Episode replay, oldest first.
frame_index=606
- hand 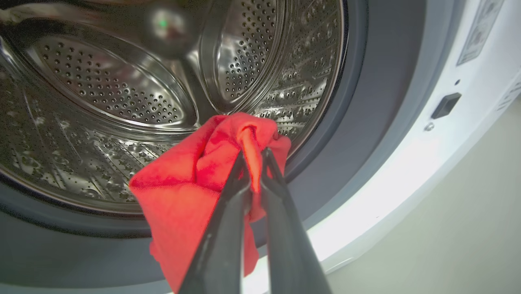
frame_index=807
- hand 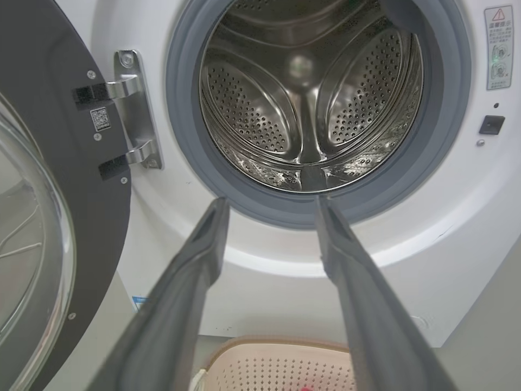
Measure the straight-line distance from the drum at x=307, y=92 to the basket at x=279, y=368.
0.596 meters
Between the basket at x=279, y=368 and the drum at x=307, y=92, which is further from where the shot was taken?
the drum
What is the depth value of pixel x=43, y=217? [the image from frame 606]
0.158 meters
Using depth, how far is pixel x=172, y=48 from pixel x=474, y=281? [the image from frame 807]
0.540 meters
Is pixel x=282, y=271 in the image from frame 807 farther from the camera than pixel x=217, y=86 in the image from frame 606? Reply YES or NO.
NO
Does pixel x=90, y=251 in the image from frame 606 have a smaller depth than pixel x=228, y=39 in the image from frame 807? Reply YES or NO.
YES
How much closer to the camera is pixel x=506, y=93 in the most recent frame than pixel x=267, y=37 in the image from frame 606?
0.223 meters
